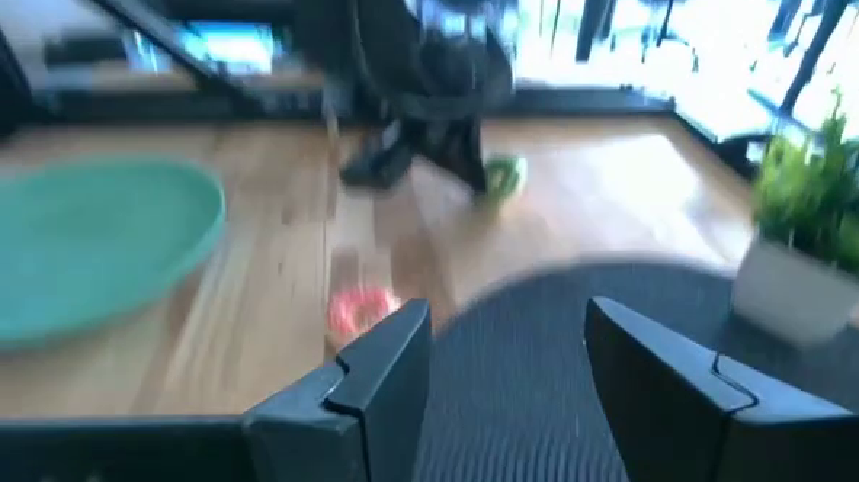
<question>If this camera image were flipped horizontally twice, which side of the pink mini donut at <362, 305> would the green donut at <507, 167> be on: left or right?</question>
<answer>right</answer>
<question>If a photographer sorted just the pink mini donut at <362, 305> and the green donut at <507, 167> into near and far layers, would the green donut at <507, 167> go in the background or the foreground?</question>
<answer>the background</answer>
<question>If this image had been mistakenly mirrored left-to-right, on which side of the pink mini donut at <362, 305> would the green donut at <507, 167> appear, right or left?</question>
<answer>left</answer>
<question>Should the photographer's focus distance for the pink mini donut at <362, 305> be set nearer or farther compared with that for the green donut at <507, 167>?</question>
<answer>nearer</answer>
